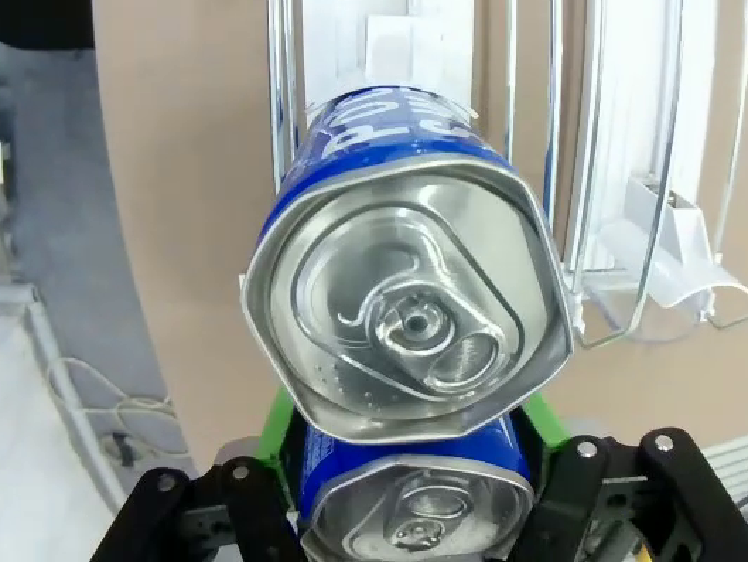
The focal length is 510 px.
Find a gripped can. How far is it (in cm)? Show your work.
Position in the image: (403, 292)
Edge pixels: (264, 349), (529, 189)
Size in the image = sqrt((529 - 264)^2 + (349 - 189)^2) = 310 px
Real size ≈ 4.5 cm
Distance = focal length * real size / size in the image = 510 * 4.5 / 310 = 7.4 cm
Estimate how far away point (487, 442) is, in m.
0.10
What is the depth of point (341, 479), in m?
0.09
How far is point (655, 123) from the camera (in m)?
0.20
